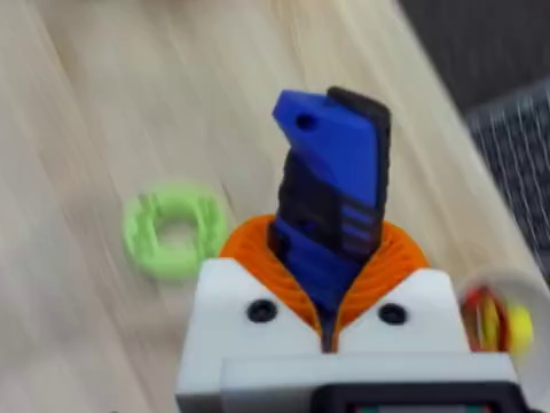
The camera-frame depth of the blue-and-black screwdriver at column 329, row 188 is 6in.
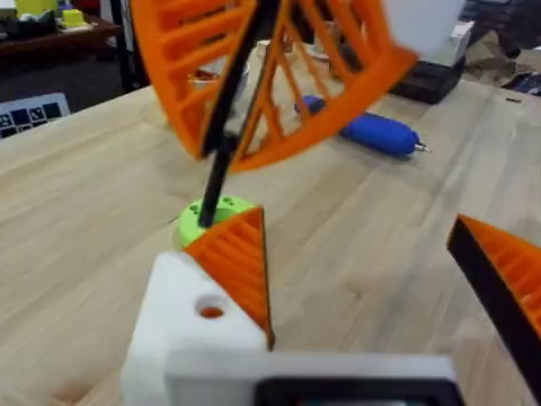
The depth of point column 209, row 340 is 4in.
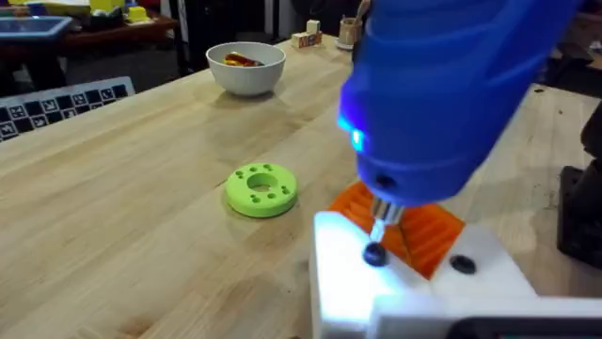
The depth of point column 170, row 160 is 19in.
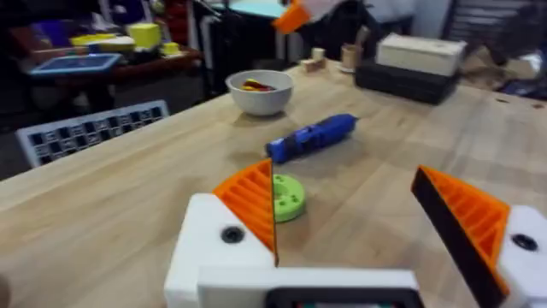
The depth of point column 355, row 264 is 14in.
